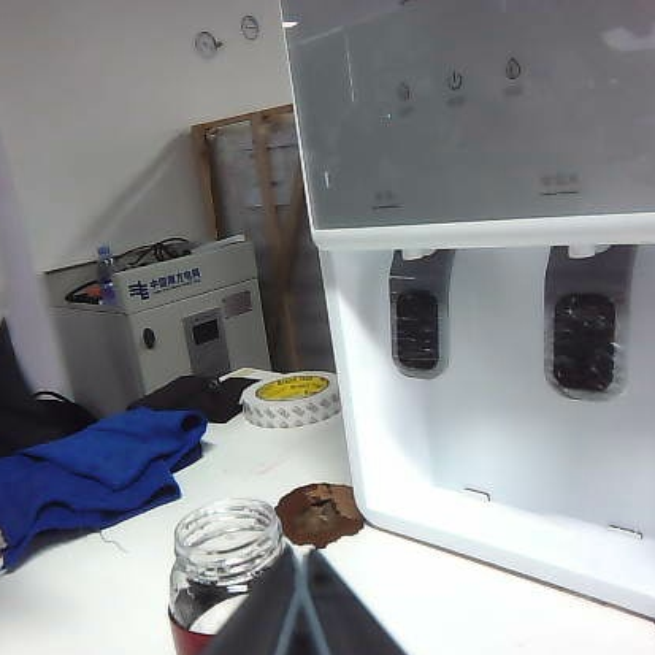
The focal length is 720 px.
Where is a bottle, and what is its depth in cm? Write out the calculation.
Location: (227, 555)
Endpoints: (168, 614), (261, 502)
Apparent span = √((261 − 168)² + (614 − 502)²) = 146 px
True span ≈ 6.0 cm
Depth = focal length × true span ÷ apparent span = 720 × 6.0 ÷ 146 = 29.6 cm
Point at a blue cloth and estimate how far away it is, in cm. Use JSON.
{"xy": [89, 467], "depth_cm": 67.3}
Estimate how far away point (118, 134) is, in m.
2.113
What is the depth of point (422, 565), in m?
0.474
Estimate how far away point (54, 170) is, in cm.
203.8
